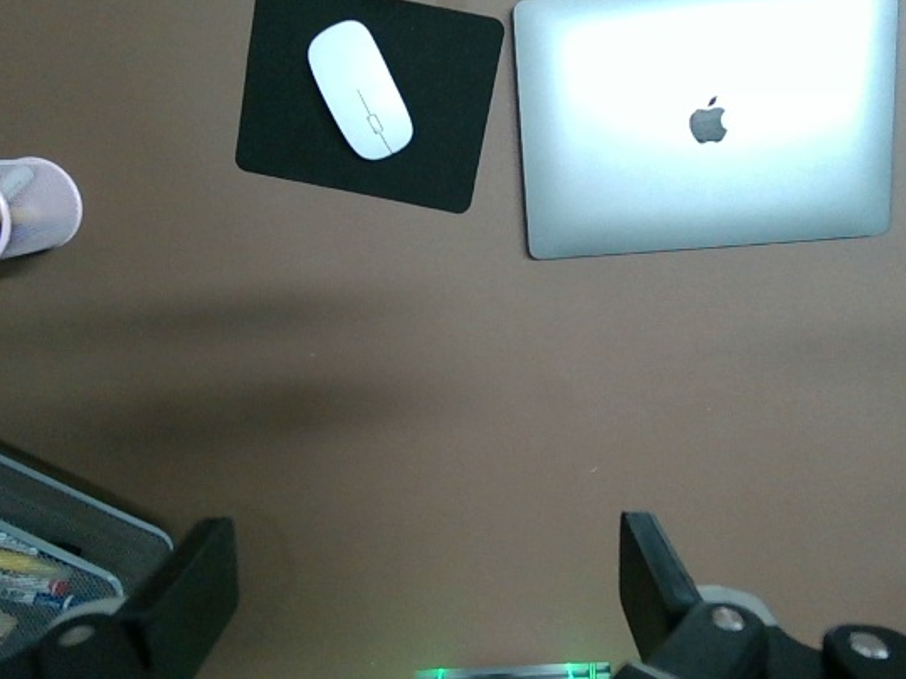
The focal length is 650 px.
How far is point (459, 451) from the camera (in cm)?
60.1
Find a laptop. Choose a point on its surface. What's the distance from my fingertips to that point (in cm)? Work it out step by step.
Where the fingertips would meet: pixel (431, 529), depth: about 16.4 cm
Laptop: pixel (700, 115), depth: about 52.9 cm
Forward = object depth - fingertip depth = 52.9 - 16.4 = 36.5 cm
Right of the fingertips: about 19.6 cm
Down from the fingertips: about -19.9 cm
Distance = sqrt(forward^2 + right^2 + down^2) = sqrt(36.5^2 + 19.6^2 + (-19.9)^2) = 46.0 cm
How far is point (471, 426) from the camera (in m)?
0.596
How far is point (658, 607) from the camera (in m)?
0.117
